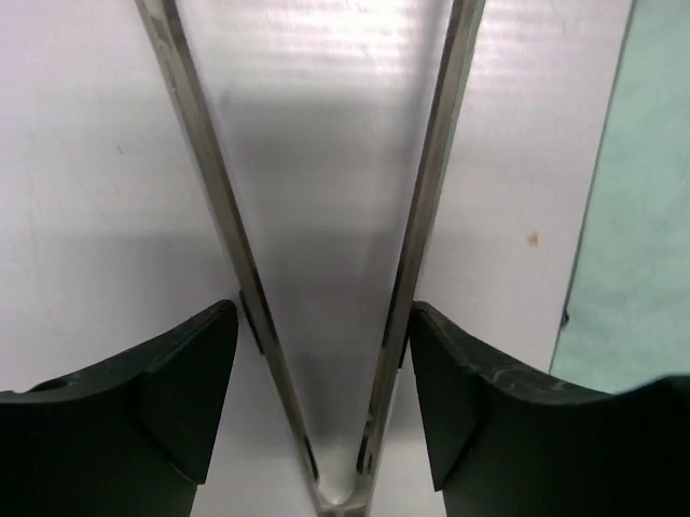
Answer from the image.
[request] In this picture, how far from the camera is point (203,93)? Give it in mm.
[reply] 126 millimeters
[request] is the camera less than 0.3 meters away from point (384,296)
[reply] yes
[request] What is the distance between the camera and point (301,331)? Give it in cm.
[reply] 15.5 centimeters
